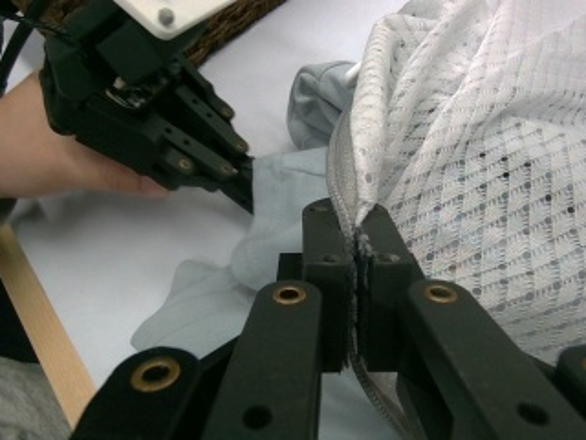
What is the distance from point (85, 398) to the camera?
9.11 inches

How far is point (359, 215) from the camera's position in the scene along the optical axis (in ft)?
0.316

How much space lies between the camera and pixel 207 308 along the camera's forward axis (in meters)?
0.231

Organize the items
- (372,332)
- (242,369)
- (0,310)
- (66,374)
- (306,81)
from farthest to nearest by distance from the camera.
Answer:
(0,310) > (66,374) > (306,81) > (372,332) > (242,369)

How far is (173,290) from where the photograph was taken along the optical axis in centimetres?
24.4

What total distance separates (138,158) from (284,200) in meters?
0.075

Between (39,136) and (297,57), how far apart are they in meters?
0.186

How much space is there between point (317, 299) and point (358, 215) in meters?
0.032

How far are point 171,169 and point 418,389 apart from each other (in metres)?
0.159

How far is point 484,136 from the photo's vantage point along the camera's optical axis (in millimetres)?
172

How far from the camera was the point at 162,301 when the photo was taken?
0.801 feet

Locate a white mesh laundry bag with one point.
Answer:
(555, 165)

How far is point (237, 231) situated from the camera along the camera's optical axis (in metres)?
0.251

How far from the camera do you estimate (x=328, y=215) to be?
10.2cm

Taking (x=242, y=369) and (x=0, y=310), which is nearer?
(x=242, y=369)

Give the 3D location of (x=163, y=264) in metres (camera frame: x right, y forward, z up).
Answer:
(-0.081, 0.256, -0.028)

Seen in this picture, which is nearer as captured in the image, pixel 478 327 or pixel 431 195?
pixel 478 327

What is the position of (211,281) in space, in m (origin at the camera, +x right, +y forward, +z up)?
(-0.048, 0.239, -0.036)
